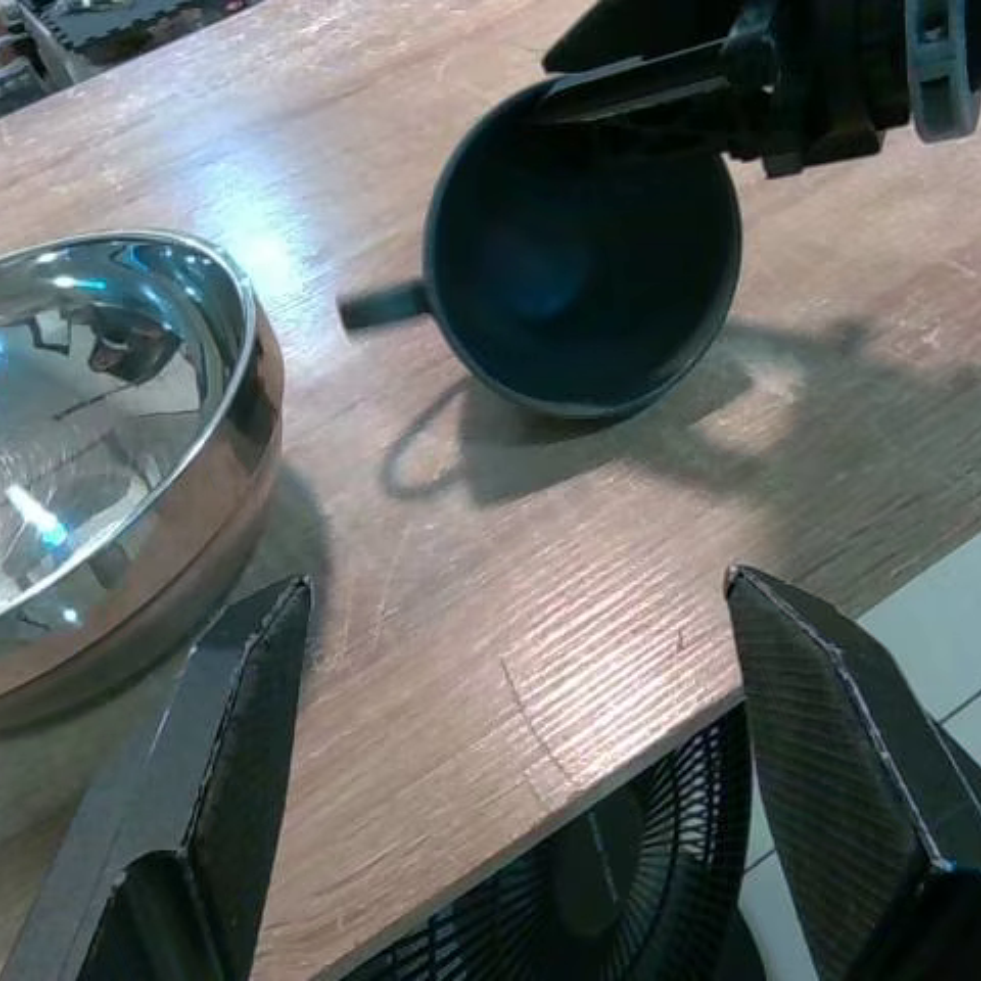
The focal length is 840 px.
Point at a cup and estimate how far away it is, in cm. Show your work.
Position in the image: (585, 250)
Edge pixels: (434, 199), (721, 325)
Span in the image = sqrt((721 - 434)^2 + (325 - 199)^2) = 313 px
Physical span: about 9.5 cm
Depth = focal length * physical span / span in the image = 840 * 9.5 / 313 = 25.5 cm
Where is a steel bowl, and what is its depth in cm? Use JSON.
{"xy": [27, 464], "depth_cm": 27.0}
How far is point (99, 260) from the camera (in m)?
0.280
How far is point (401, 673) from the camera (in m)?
0.230
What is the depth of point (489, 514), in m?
0.260
